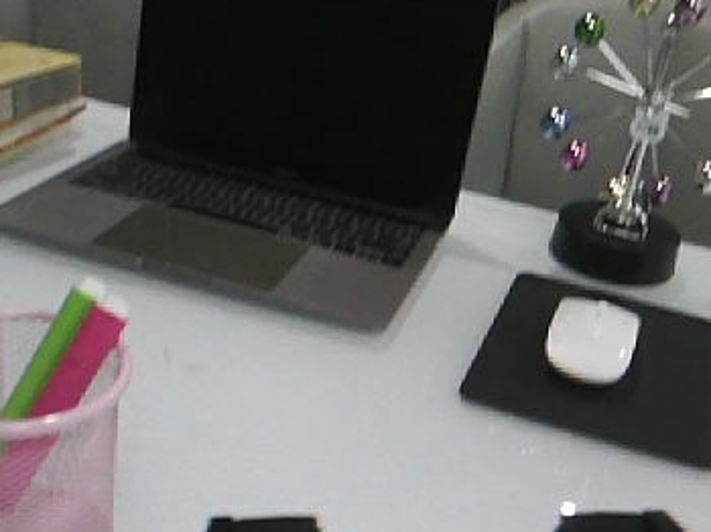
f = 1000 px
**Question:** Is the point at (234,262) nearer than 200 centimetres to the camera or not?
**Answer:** yep

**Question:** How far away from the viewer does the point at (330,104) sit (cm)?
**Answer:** about 84.9 centimetres

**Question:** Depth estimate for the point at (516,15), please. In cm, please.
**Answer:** about 107.1 centimetres

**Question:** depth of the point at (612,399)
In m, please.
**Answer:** about 0.627 metres

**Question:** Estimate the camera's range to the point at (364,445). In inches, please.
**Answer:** about 21.9 inches

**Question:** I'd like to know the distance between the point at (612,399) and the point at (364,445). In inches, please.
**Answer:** about 6.9 inches

